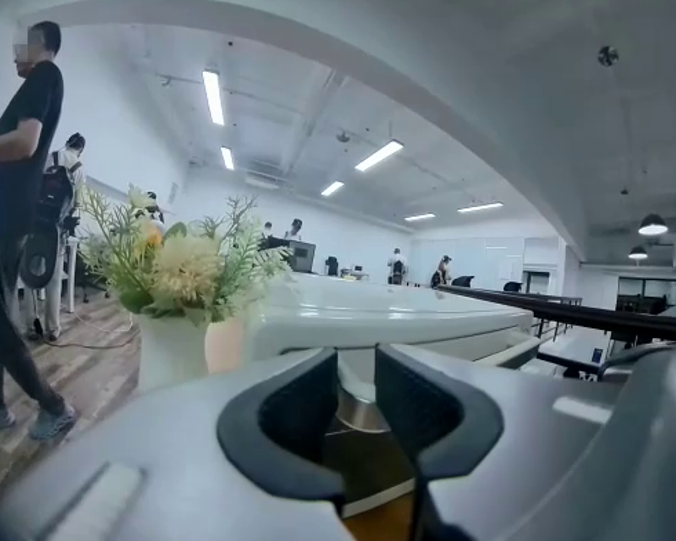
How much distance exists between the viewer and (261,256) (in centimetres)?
18.9

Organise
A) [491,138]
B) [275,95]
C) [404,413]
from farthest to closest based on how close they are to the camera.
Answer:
[275,95]
[491,138]
[404,413]

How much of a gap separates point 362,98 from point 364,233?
386.7 cm

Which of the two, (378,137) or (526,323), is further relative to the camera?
(378,137)

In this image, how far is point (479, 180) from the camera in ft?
12.910

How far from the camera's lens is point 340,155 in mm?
4517

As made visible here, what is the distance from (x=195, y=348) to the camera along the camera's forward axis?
17.4cm

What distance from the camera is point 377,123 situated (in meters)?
3.142

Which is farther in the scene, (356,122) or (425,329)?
(356,122)

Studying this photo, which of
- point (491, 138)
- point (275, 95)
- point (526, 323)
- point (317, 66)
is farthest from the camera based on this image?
point (275, 95)

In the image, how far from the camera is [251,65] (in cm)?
196.2

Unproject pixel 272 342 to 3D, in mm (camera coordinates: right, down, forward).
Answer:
(-37, 41, 116)

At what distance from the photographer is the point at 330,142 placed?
4.045m

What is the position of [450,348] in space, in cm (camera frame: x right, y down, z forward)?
(10.5, 7.7, 17.8)

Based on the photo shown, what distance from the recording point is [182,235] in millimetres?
163

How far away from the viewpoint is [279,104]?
110.59 inches

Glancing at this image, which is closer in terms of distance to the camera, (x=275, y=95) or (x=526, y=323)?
(x=526, y=323)

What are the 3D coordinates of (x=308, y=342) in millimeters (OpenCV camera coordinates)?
(-18, 44, 124)

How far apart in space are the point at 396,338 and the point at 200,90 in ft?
13.563

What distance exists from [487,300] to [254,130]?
479.8 centimetres

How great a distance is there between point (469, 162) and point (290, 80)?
3.683 metres

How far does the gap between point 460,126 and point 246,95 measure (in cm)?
331.3

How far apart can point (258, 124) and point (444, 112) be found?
377.5cm
